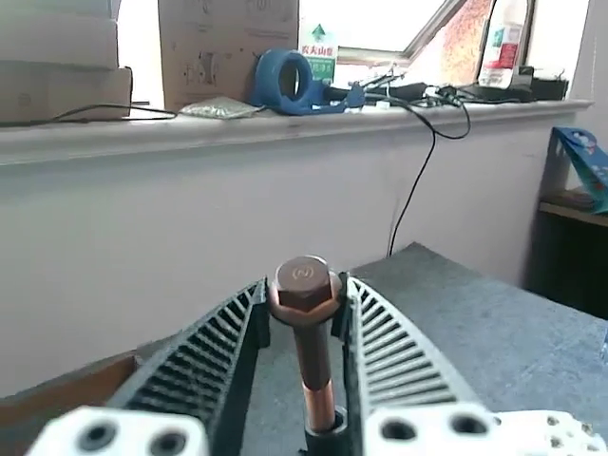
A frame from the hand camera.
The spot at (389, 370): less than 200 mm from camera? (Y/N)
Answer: Y.
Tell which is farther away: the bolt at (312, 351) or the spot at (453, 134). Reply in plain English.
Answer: The farther one is the spot at (453, 134).
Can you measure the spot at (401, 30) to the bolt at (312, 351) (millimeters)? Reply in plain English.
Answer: roughly 1183 mm
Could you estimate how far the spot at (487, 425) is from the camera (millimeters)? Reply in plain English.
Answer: It's 70 mm away.
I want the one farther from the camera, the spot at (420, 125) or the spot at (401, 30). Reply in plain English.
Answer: I'd go with the spot at (401, 30).
